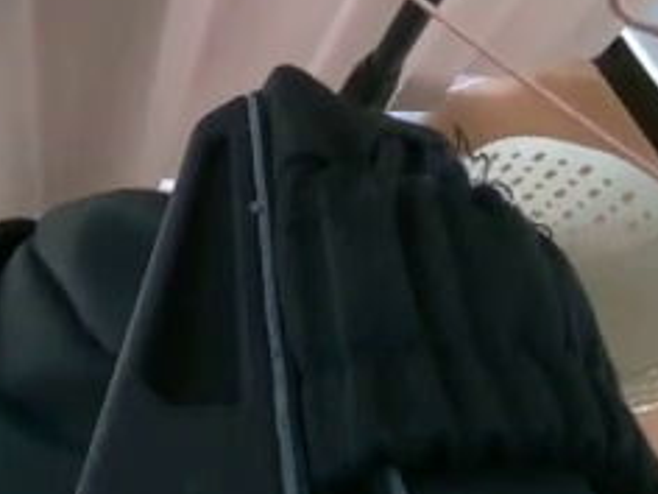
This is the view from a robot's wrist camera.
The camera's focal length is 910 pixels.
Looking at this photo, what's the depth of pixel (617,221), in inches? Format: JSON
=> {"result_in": 51.3}
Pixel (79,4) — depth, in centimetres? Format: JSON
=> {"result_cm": 76.0}
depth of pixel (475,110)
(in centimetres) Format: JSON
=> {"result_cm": 162.8}
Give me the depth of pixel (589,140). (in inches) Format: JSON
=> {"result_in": 65.3}
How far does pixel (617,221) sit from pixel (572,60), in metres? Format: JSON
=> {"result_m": 0.510}
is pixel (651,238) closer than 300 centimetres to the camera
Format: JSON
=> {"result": true}
